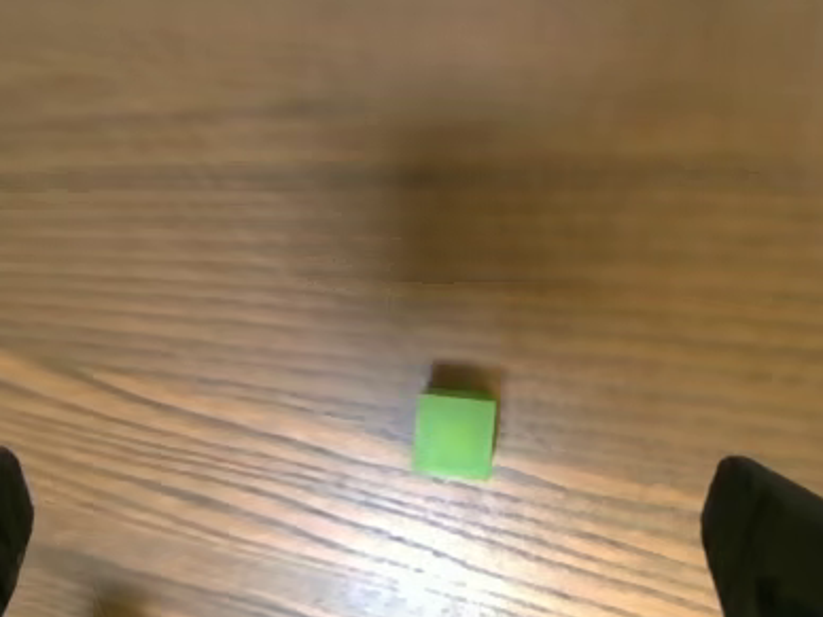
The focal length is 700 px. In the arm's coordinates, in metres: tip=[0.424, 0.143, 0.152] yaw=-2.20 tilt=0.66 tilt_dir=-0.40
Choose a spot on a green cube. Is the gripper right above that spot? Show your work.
Green cube: at (454, 431)
Where the gripper would land: (438, 427)
Offset right in the image ≈ 0.006 m
Offset up in the image ≈ -0.002 m
Image right, in the arm's axes = (cos(yaw), sin(yaw)) = (cos(-2.20), sin(-2.20)) = (-0.589, -0.808)
Image up, in the arm's axes = (-sin(yaw), cos(yaw)) = (0.808, -0.589)
Move = offset right × image right + offset up × image up = 0.006 × (-0.589, -0.808) + (-0.002) × (0.808, -0.589) = (-0.005, -0.004) m
New position = tip + move = (0.424, 0.143) + (-0.005, -0.004) = (0.419, 0.139) m
Length of the move = √((-0.005)² + (-0.004)²) = 0.006 m
Lined up (within 0.02 m)? 0.006 < 0.02, so yes
